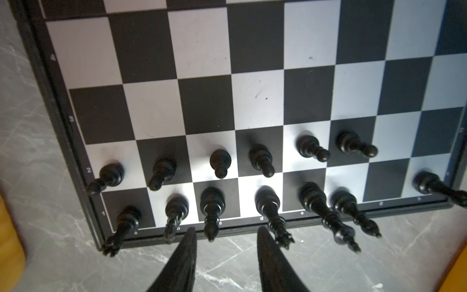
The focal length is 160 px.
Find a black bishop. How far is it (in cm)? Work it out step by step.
Pixel: (212, 209)
Edge pixels: (208, 240), (214, 186)
Span in the image = √((214 − 208)² + (240 − 186)²) = 54 px
Physical span ≈ 3.8 cm
Distance = focal length × physical span / span in the image = 160 × 3.8 / 54 = 11.3 cm
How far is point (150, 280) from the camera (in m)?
0.178
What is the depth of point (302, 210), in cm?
14.1
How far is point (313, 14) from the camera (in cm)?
10.3
